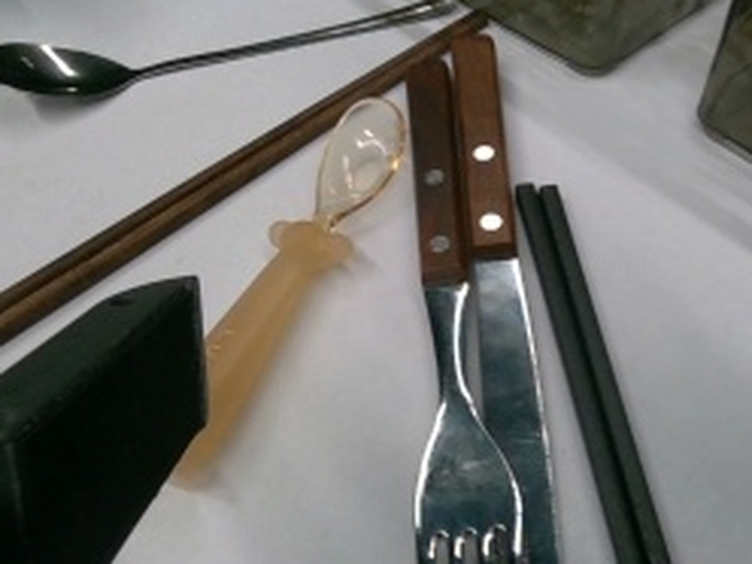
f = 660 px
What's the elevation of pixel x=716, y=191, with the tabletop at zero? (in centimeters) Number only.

0.0

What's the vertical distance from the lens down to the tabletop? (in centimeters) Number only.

15.3

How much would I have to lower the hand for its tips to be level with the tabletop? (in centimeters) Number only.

6.1

